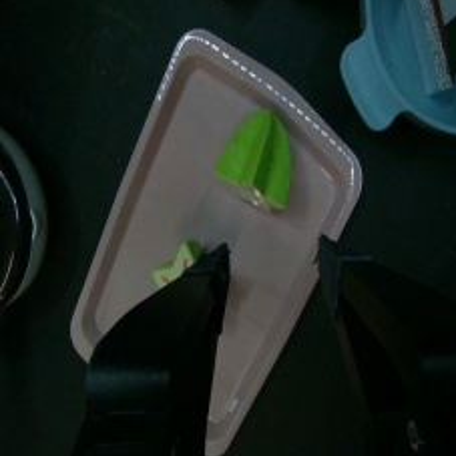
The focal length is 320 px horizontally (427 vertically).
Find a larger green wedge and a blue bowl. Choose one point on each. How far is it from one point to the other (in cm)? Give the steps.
Larger green wedge: pixel (256, 163), depth ≈ 19.1 cm
Blue bowl: pixel (380, 73), depth ≈ 16.8 cm
Difference in the image plane ≈ 7.5 cm
Depth difference = 19.1 − 16.8 = 2.3 cm
Straight-line distance = √(difference in the image plane² + depth difference²) = √(7.5² + 2.3²) = 7.8 cm
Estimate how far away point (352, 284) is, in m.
0.108
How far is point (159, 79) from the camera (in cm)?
23.2
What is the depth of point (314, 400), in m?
0.249
